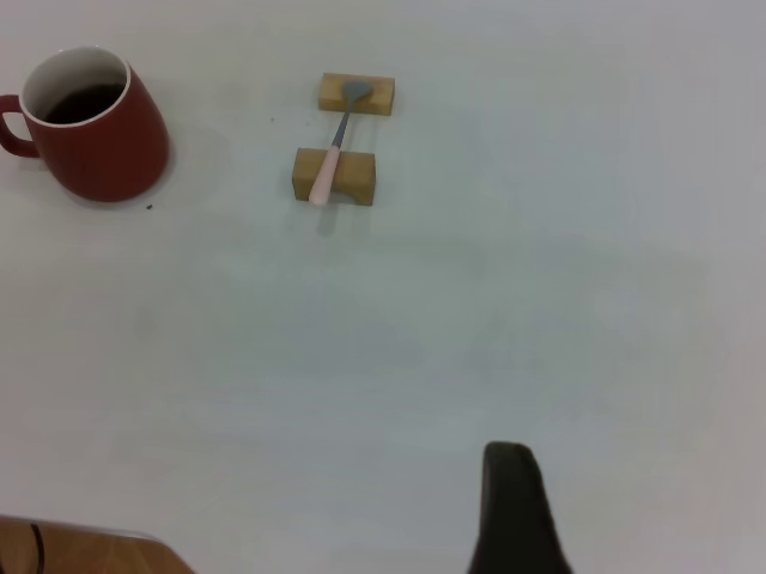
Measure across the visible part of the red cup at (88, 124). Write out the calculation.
Actual size ~ 10.3 cm
Opposite edges: (54, 177), (128, 64)
Size in the image = sqrt((128 - 54)**2 + (177 - 64)**2) = 135 px
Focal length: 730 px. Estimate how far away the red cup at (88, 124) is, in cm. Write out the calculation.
Depth = focal length * actual size / size in the image = 730 * 10.3 / 135 = 55.7 cm
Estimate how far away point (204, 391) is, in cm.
49.7
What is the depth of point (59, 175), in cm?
55.0
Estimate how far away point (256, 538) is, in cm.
45.0
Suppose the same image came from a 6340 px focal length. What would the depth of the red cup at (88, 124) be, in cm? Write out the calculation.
Depth = focal length * actual size / size in the image = 6340 * 10.3 / 135 = 483.7 cm
